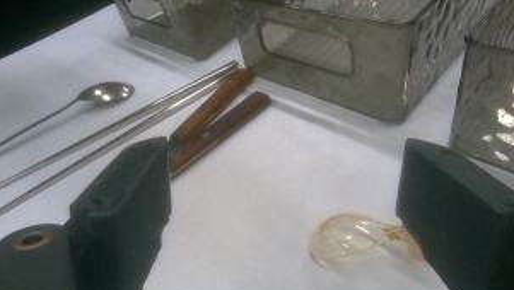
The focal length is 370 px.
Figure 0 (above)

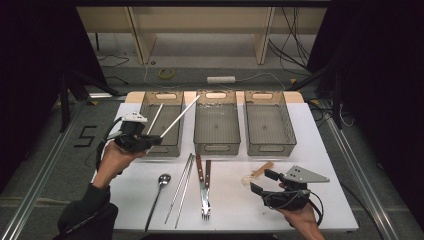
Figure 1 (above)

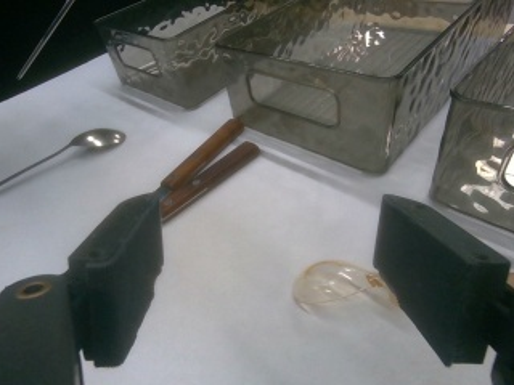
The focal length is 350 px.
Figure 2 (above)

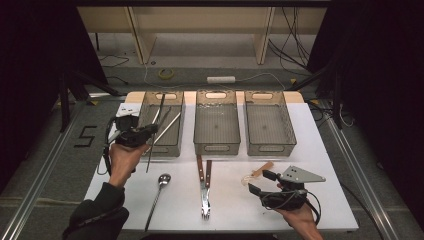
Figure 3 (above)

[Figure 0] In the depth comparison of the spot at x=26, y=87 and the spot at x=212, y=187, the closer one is the spot at x=212, y=187.
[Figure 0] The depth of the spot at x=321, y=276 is 19.1 cm.
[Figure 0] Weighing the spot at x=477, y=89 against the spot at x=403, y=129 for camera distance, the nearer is the spot at x=477, y=89.
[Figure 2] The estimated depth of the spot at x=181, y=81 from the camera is 34.2 cm.
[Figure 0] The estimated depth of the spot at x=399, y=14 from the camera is 36.2 cm.
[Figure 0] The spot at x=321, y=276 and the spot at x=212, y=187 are 9.4 cm apart.
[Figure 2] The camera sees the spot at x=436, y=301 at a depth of 7.8 cm.
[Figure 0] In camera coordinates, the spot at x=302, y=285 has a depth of 18.9 cm.
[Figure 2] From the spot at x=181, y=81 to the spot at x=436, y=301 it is 31.7 cm.
